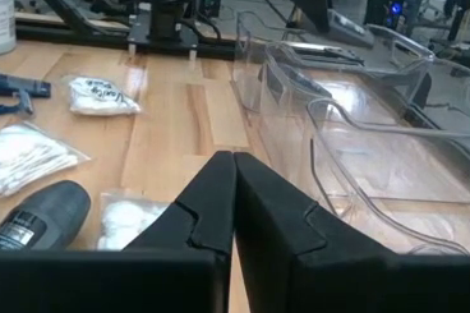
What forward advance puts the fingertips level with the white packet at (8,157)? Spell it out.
Nine inches
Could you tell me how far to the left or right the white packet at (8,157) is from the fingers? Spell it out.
Left: seven inches
